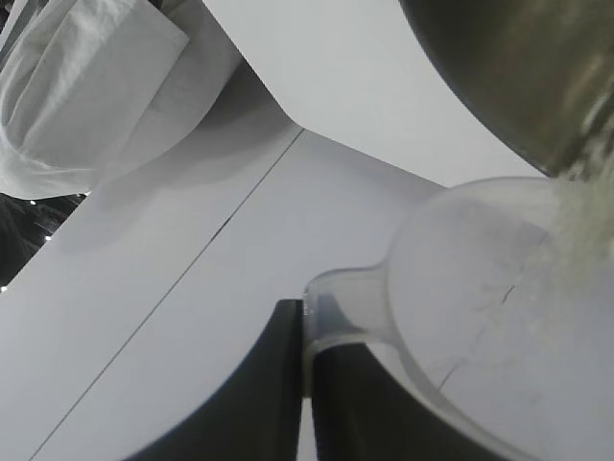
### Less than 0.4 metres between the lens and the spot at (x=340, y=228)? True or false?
false

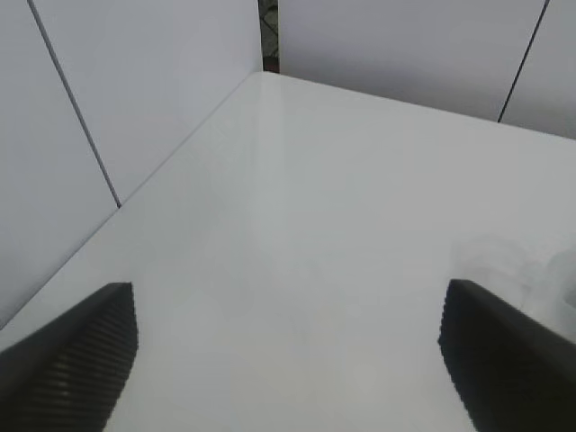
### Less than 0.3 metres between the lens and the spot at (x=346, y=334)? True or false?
false

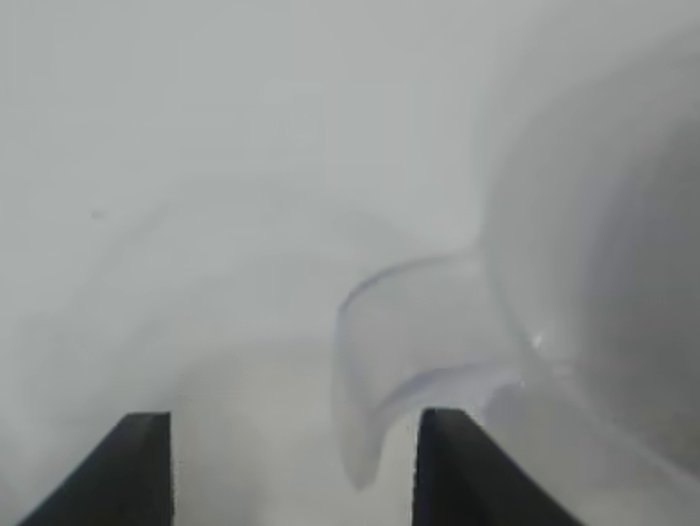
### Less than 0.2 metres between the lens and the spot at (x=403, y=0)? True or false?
false

